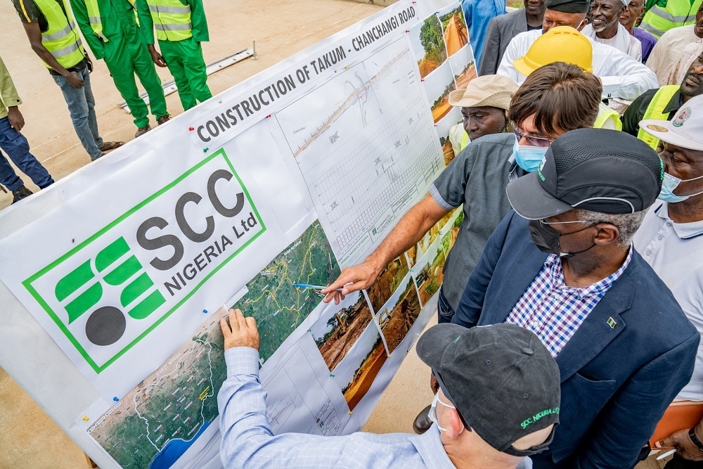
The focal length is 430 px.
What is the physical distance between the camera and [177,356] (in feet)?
3.73

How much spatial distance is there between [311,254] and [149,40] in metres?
4.43

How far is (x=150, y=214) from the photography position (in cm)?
106

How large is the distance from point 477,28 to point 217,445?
13.2 ft

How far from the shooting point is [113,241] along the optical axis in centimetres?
100

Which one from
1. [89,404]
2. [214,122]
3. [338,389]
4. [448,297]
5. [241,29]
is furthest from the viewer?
[241,29]

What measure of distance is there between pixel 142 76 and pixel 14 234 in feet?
14.8

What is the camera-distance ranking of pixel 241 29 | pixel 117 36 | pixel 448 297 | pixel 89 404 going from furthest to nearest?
1. pixel 241 29
2. pixel 117 36
3. pixel 448 297
4. pixel 89 404

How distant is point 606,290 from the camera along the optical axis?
1.28 meters

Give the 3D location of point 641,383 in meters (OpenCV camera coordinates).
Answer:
(0.86, 0.44, 1.25)

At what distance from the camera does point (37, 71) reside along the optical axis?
612cm

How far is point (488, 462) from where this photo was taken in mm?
972

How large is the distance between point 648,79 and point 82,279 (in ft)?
10.9

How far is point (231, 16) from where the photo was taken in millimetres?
8164

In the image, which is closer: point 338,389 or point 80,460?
point 338,389

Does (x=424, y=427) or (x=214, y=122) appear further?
(x=424, y=427)

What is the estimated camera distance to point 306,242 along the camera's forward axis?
1454 mm

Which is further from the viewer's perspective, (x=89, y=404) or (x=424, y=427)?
(x=424, y=427)

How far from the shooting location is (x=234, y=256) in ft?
4.08

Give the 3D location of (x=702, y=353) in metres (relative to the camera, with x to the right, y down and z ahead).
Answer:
(1.37, 0.46, 1.66)

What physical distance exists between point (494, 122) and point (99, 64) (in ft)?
22.1

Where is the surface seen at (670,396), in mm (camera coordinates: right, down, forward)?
(987, 501, 1316)

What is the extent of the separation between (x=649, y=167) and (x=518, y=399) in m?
0.72
